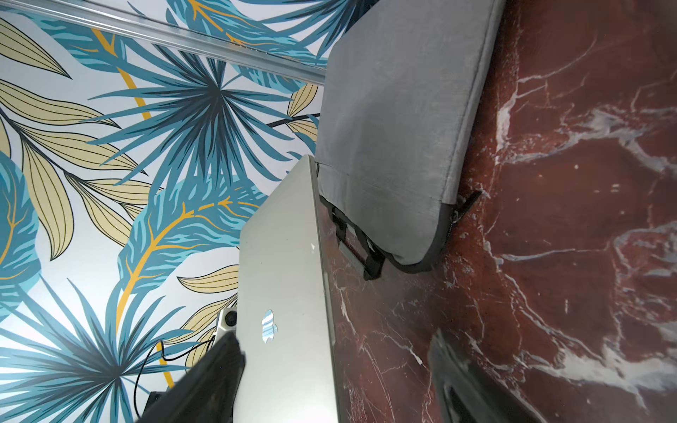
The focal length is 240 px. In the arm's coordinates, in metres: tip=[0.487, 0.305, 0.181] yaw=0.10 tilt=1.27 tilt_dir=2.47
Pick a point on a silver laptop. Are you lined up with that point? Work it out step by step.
Silver laptop: pixel (285, 323)
Where the gripper would land if it went straight down: (559, 320)
Gap right in the image ≈ -0.150 m
Gap up in the image ≈ -0.016 m
Image right, in the arm's axes = (cos(yaw), sin(yaw)) = (cos(0.10), sin(0.10)) = (0.995, 0.100)
Image up, in the arm's axes = (-sin(yaw), cos(yaw)) = (-0.100, 0.995)
Move = gap right · image right + gap up · image up = -0.150 · (0.995, 0.100) + (-0.016) · (-0.100, 0.995) = (-0.148, -0.031) m
Target = tip + move = (0.487, 0.305) + (-0.148, -0.031) = (0.339, 0.274) m
Length of the move = √((-0.148)² + (-0.031)²) = 0.151 m
Lined up (within 0.02 m)? 0.151 ≥ 0.02, so no
